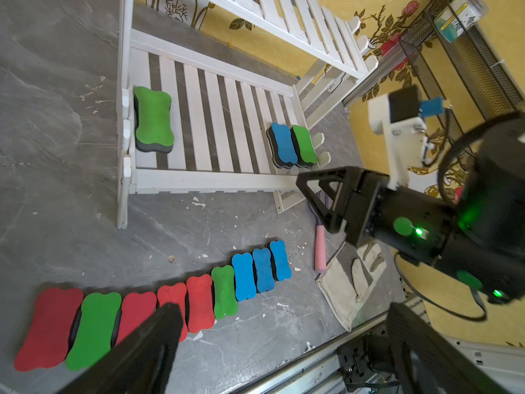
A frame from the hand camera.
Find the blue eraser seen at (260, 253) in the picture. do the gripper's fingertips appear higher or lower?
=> lower
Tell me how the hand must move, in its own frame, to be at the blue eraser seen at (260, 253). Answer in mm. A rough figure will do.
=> 37 left, 196 down, 256 forward
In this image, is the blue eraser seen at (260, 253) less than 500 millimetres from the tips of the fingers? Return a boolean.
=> true
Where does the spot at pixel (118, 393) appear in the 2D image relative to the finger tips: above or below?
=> below
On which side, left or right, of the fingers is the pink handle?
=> right
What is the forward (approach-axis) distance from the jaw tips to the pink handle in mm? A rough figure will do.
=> 339
